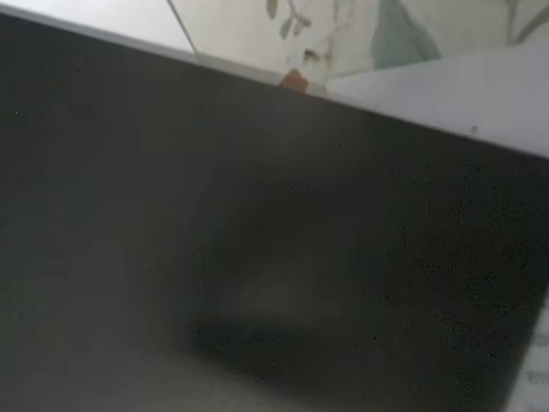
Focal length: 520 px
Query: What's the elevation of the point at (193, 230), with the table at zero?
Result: About 0.0 centimeters.
